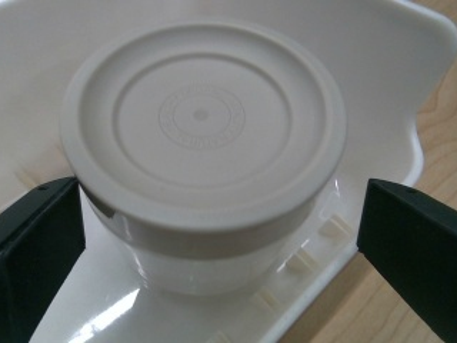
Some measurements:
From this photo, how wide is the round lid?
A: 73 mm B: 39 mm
A
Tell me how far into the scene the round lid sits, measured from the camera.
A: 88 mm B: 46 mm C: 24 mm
A
